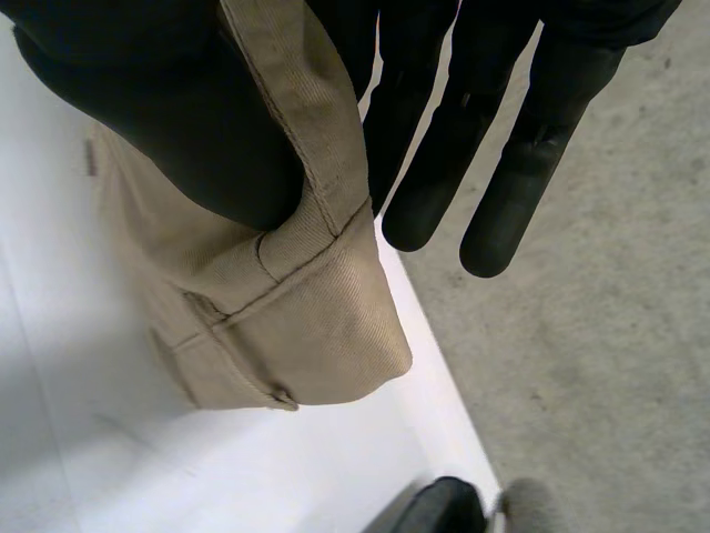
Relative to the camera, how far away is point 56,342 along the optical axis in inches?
10.10

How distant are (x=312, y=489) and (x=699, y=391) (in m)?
0.487

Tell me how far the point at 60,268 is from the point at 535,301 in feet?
1.854

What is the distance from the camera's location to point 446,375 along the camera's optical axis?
671mm

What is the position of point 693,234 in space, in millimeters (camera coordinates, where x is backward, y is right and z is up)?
(-521, 413, 34)

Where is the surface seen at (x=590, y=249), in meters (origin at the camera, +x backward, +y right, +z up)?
(-0.578, 0.319, 0.018)

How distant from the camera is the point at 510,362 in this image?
2.104 feet

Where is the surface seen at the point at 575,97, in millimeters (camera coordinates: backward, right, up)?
(-105, 54, 40)

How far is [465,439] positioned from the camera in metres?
0.632

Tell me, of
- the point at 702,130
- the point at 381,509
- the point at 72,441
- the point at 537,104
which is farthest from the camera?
the point at 702,130

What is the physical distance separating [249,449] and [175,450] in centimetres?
6.0

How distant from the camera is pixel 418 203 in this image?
130 mm

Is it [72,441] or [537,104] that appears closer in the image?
[537,104]

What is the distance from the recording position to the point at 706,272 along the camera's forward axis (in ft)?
1.697

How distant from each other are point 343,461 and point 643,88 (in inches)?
22.14

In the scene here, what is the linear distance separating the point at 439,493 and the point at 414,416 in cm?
13.7

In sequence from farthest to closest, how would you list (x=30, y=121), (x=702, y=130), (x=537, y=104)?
1. (x=702, y=130)
2. (x=30, y=121)
3. (x=537, y=104)

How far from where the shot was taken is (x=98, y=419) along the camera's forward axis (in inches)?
10.11

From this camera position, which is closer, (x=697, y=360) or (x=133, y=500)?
(x=133, y=500)

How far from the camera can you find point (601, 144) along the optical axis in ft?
1.852

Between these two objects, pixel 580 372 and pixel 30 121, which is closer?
pixel 30 121

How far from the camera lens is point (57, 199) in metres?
0.293

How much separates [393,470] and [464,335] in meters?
0.274
